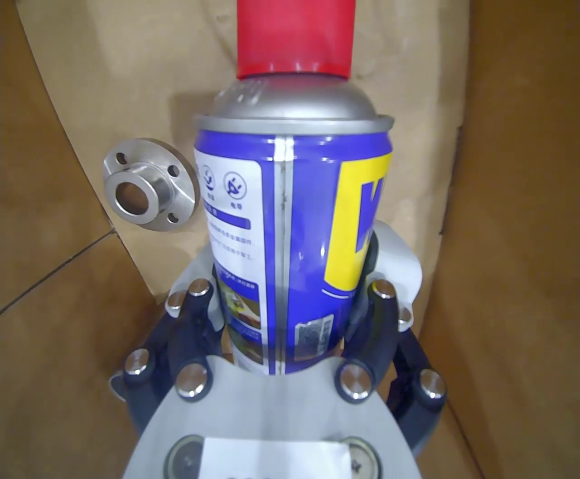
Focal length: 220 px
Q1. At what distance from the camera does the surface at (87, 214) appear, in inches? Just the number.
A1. 5.2

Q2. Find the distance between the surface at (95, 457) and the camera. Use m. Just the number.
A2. 0.113

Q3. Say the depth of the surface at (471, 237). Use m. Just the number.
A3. 0.109

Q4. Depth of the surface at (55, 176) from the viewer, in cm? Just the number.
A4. 11.6

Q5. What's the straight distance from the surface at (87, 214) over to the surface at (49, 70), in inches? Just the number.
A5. 3.1

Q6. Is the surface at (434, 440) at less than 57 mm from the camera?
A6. nope

